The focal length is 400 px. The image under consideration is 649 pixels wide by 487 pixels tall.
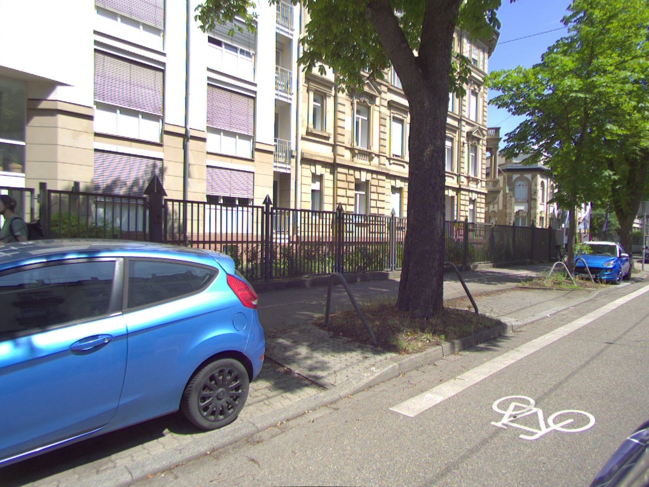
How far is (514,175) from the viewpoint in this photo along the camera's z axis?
39.6m

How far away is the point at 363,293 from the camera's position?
31.0 feet

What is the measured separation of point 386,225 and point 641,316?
6.78 metres

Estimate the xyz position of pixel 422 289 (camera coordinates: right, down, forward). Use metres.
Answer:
(1.55, 0.71, 6.41)

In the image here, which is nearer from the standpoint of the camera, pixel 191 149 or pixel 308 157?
pixel 191 149

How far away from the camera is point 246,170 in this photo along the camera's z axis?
52.7 ft

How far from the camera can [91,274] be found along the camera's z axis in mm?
2963

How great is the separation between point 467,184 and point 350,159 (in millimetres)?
12139

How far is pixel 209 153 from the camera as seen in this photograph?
14.8 m

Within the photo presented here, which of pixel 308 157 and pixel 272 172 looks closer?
pixel 272 172

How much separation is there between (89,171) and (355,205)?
1434 cm

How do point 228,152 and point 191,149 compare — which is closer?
point 191,149

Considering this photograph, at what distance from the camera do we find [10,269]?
243cm

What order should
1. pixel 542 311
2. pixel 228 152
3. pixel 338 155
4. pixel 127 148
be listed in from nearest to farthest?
pixel 542 311
pixel 127 148
pixel 228 152
pixel 338 155

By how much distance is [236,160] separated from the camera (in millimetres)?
15646

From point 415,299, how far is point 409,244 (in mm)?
868

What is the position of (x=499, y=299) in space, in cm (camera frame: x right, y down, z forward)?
(421, 129, 978)

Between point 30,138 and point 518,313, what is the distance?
1346 centimetres

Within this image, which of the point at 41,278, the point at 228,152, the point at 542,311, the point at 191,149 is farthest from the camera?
the point at 228,152

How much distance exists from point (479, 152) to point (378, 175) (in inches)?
483

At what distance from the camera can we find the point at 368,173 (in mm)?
21007

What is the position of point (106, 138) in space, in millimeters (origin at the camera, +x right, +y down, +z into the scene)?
(-6802, -3133, 12361)

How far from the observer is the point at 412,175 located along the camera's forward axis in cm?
644
